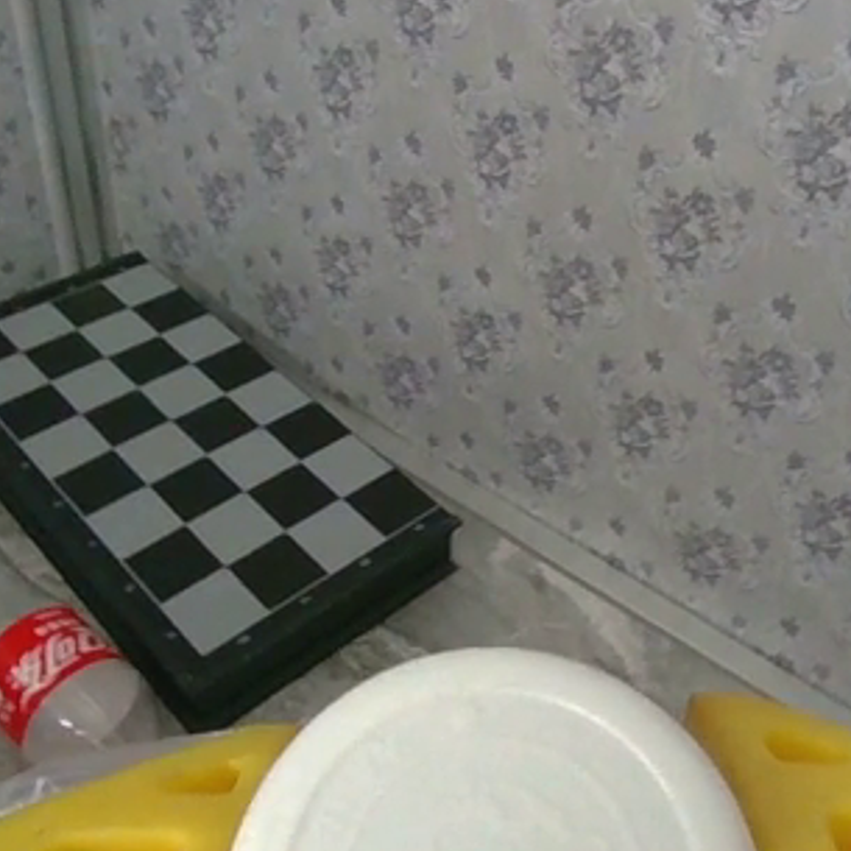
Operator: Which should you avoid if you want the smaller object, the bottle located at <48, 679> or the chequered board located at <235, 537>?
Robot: the chequered board
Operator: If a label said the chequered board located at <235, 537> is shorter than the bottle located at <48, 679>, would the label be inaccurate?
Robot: yes
